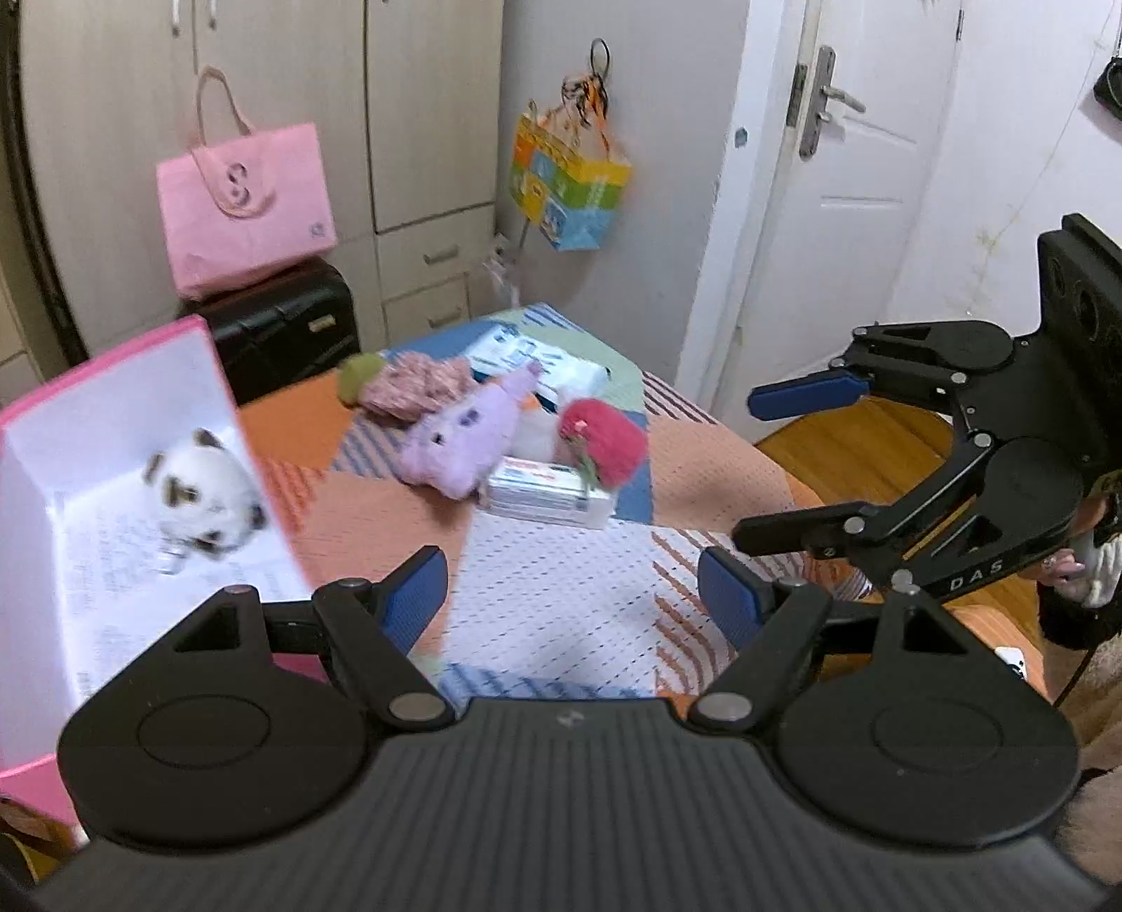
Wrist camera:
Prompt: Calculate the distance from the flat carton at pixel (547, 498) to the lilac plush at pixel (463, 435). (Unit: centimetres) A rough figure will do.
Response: 7 cm

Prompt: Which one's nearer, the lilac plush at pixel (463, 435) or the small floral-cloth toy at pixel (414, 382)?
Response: the lilac plush

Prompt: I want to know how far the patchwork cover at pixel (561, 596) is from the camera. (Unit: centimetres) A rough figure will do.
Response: 31 cm

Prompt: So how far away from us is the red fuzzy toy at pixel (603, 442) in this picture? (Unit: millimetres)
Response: 311 mm

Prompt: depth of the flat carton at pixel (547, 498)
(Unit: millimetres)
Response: 329 mm

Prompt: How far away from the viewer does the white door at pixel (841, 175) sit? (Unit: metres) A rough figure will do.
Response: 0.89 m

